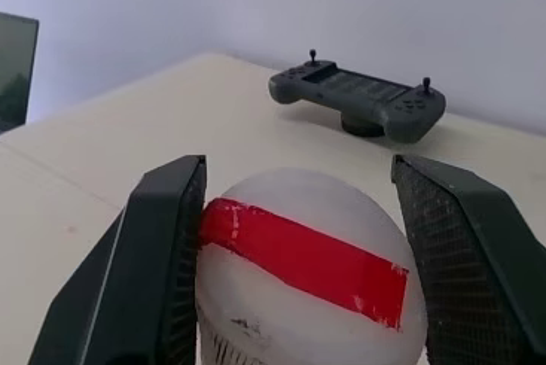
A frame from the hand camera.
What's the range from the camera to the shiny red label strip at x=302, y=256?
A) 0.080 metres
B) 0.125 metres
A
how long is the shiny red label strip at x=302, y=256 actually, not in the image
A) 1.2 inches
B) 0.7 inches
A
